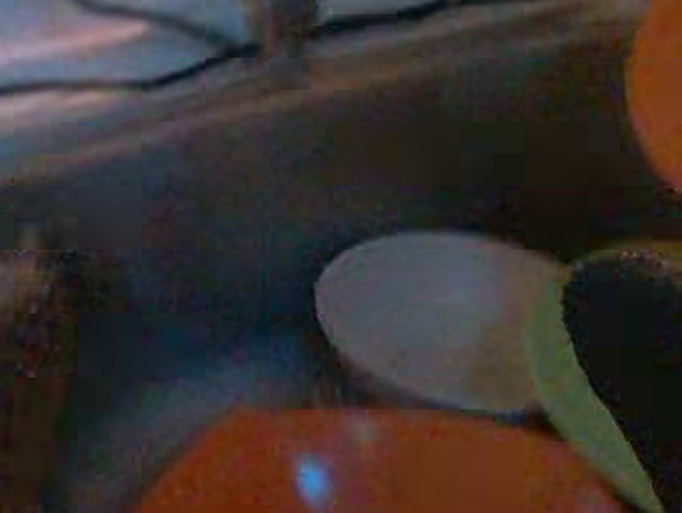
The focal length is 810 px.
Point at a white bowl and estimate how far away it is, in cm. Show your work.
Location: (425, 312)
Edge pixels: (315, 301), (523, 330)
Span in pixels = √((523 − 315)² + (330 − 301)²) = 210 px
True span ≈ 10.9 cm
Depth = focal length × true span / span in pixels = 810 × 10.9 / 210 = 42.0 cm
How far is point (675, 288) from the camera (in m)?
0.083
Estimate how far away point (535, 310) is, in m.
0.417
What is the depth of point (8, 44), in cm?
47.0
